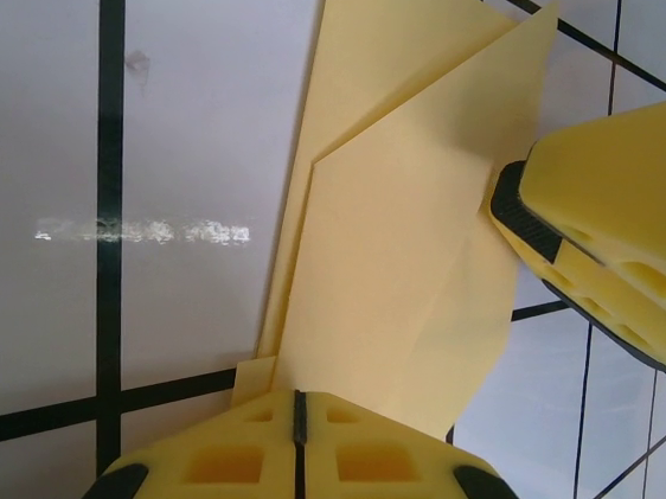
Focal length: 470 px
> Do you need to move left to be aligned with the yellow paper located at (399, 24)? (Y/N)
N
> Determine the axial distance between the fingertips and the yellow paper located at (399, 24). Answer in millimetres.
~55mm
